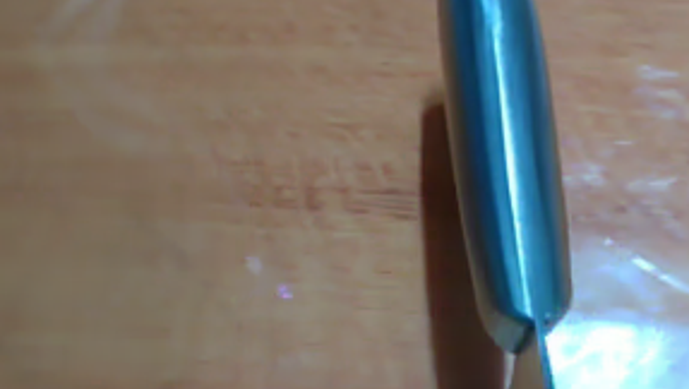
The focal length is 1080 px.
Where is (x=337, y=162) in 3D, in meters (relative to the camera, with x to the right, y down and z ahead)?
(-0.002, -0.011, 0.361)

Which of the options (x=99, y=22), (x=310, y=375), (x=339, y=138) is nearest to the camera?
(x=310, y=375)

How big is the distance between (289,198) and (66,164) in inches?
3.12

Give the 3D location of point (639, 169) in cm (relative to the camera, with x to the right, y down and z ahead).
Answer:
(9.4, -0.8, 34.5)

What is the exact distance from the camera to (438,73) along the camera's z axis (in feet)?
1.195

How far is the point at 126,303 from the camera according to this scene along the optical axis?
0.357 meters

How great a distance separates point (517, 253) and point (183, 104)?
180mm

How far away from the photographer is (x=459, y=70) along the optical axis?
246mm

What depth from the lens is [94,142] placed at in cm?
37.5

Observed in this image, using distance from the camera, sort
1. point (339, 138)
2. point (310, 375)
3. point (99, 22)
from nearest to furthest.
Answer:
1. point (310, 375)
2. point (339, 138)
3. point (99, 22)

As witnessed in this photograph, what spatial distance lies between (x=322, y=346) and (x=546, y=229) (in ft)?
0.434

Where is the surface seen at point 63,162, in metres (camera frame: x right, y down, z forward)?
(-0.096, -0.011, 0.375)

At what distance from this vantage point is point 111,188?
37.0 cm

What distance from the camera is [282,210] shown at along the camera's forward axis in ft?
1.176

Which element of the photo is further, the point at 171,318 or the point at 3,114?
the point at 3,114

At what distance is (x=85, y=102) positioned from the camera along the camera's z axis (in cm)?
38.0

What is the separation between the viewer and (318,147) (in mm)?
363

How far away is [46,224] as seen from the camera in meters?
0.369

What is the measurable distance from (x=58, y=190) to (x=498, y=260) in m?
0.196

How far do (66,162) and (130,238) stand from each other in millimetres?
37

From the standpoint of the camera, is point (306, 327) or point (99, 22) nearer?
point (306, 327)

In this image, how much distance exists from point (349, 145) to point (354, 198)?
0.018 meters
